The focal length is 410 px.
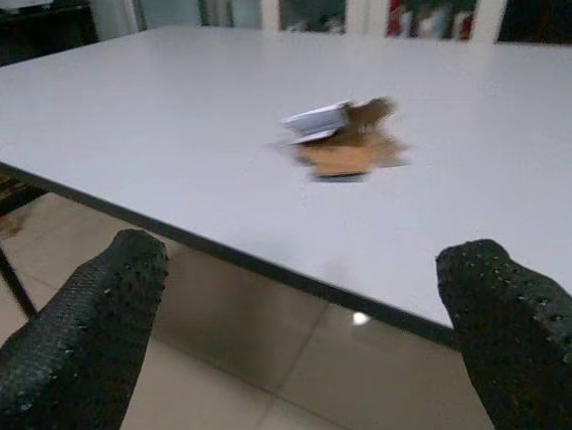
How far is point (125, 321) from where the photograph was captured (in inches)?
2.95

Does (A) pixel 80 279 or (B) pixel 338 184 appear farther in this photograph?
(B) pixel 338 184

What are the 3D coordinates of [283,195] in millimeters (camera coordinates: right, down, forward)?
(-2, -15, 330)

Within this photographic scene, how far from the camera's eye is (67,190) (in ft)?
1.221

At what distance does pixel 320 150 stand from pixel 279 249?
13.4 cm

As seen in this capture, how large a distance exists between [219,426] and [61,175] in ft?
2.215

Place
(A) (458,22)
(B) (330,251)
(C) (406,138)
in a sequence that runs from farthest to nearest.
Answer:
(A) (458,22) → (C) (406,138) → (B) (330,251)

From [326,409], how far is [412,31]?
100.0 centimetres

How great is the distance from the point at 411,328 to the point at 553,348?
17.3cm

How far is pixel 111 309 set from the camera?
7.1 centimetres

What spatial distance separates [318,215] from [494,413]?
8.99 inches

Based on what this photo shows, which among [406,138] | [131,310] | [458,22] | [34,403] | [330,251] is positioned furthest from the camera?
[458,22]

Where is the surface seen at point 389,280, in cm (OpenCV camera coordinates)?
(6.2, 3.9, 24.6)

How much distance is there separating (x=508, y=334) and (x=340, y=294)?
0.570 feet

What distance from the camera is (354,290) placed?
0.241m

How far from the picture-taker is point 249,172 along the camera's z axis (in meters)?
0.363

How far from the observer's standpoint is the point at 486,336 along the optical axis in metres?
0.083

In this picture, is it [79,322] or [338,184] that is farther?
[338,184]

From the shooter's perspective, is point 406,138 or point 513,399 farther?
point 406,138

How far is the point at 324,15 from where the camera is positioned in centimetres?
124.3

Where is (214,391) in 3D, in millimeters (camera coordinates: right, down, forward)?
(-161, 396, 907)

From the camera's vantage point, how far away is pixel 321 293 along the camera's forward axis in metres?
0.255

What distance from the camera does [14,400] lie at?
54 millimetres
